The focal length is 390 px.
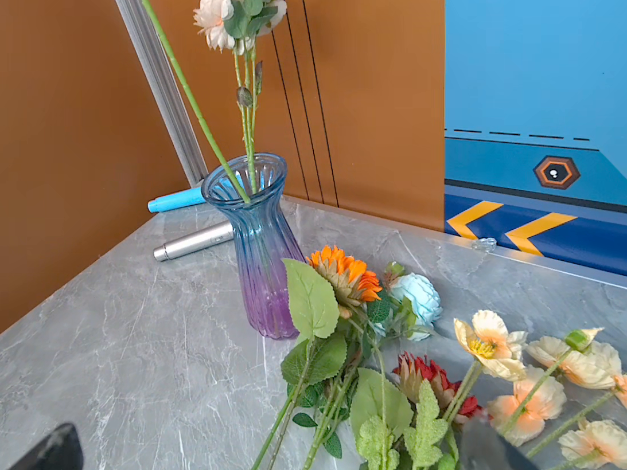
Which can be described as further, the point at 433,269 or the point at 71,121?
the point at 71,121

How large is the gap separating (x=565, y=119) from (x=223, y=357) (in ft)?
1.665

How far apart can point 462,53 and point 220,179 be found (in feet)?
1.101

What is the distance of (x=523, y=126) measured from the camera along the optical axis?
0.513 metres

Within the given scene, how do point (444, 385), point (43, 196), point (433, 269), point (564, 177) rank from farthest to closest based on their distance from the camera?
1. point (43, 196)
2. point (433, 269)
3. point (564, 177)
4. point (444, 385)

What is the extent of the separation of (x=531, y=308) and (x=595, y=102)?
23.2 cm

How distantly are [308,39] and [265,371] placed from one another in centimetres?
46.4

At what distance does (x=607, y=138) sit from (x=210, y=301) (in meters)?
0.555

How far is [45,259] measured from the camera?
0.729 metres

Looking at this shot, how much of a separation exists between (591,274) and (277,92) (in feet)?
1.761

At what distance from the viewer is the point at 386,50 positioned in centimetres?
54.7

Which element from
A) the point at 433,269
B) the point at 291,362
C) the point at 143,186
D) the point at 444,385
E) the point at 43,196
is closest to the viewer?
the point at 444,385

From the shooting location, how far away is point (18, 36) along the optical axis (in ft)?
1.997

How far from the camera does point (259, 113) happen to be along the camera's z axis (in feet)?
2.479

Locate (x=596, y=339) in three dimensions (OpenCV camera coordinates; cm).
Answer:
(31.1, 10.8, 47.1)

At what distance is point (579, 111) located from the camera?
1.553 feet

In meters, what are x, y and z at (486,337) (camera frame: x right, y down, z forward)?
(0.164, 0.092, 0.396)

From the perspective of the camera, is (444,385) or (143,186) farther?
(143,186)

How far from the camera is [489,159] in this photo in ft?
1.842

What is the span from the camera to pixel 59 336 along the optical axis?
0.610 metres

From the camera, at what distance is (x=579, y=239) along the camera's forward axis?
0.562m

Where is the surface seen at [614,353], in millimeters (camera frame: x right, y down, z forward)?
(285, 105, 407)
